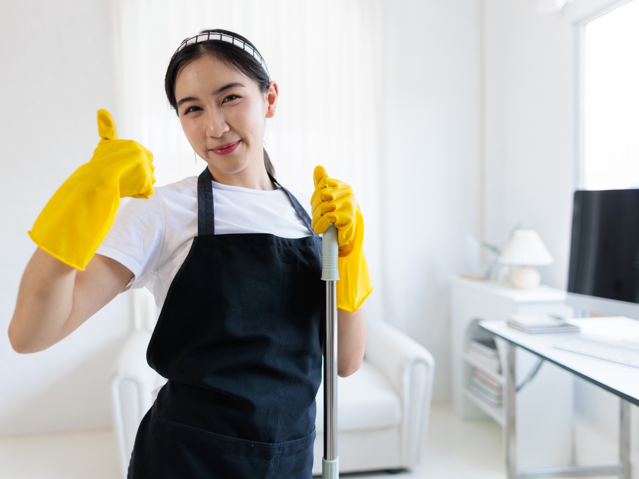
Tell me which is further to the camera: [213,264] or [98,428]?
[98,428]

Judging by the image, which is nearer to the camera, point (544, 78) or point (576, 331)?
point (576, 331)

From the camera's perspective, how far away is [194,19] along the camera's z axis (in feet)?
8.86

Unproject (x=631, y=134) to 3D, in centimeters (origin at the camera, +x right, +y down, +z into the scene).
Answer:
(134, -45, 220)

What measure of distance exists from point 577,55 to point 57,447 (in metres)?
3.36

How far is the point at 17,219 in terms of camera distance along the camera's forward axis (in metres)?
2.62

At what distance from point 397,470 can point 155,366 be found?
1.85m

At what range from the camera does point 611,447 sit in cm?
221

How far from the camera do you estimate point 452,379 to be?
3.12 meters

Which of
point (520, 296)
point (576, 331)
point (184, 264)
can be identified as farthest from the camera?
point (520, 296)

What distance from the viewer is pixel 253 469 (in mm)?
843

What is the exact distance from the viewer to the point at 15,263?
8.64 ft

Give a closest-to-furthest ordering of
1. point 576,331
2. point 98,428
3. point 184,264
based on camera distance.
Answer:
1. point 184,264
2. point 576,331
3. point 98,428

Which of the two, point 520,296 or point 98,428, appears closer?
point 520,296

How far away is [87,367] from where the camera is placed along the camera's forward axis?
108 inches

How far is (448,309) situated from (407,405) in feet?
3.35

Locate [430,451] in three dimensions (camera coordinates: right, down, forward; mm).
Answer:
(553, 1069, 2537)

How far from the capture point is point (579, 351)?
162 cm

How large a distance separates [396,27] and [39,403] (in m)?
3.00

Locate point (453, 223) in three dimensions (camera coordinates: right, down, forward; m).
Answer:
(0.83, -0.10, 3.12)

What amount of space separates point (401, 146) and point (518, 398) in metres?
1.54

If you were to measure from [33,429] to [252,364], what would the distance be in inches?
101

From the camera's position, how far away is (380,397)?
2.25 metres
